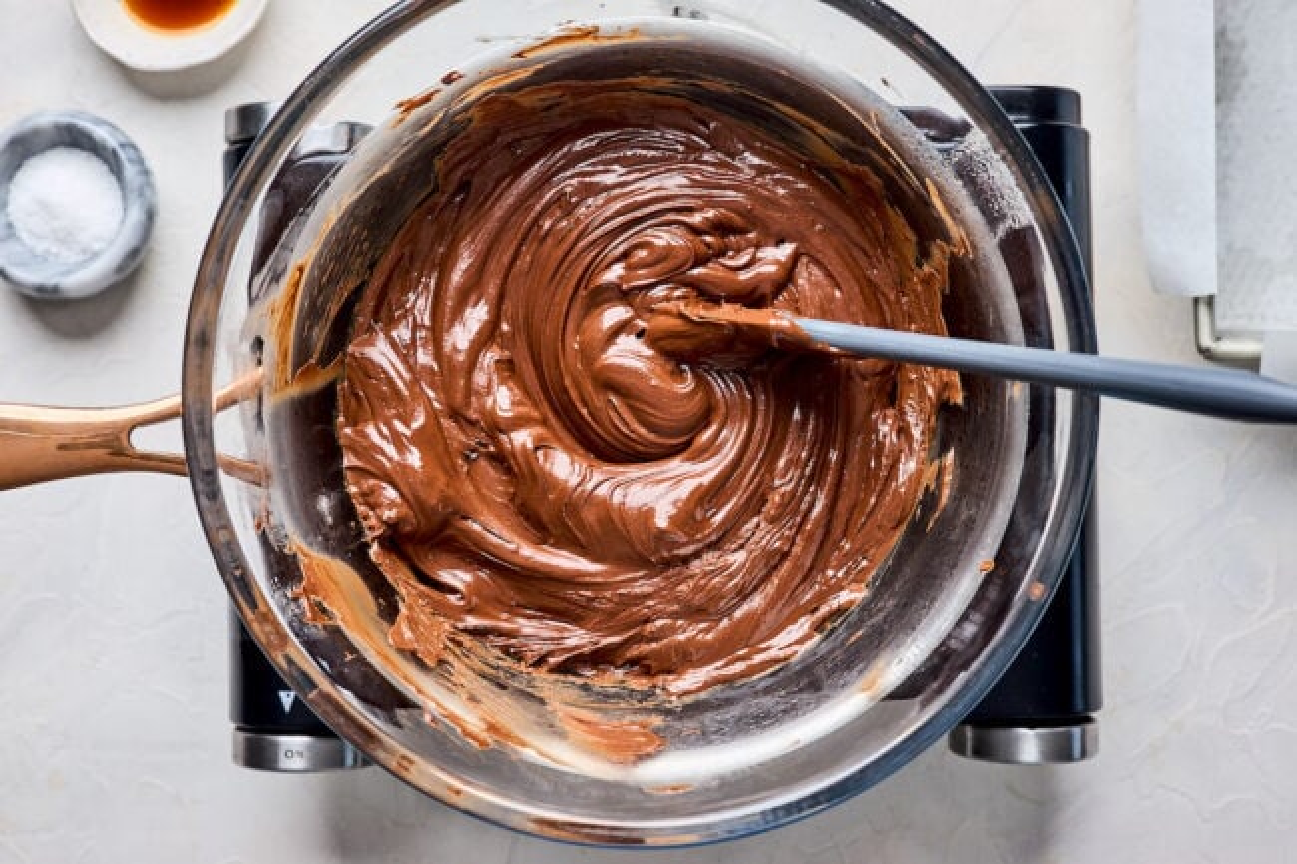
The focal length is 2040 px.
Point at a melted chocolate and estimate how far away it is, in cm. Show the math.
Pixel: (631, 422)
Edge pixels: (529, 667), (733, 116)
Span in pixels = sqrt((733 - 529)**2 + (667 - 116)**2) = 588 px
Physical span ~ 16.5 cm
Distance = focal length * physical span / span in pixels = 2040 * 16.5 / 588 = 57.2 cm
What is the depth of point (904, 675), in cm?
53.9
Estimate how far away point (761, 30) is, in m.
0.542
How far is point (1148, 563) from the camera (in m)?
0.625
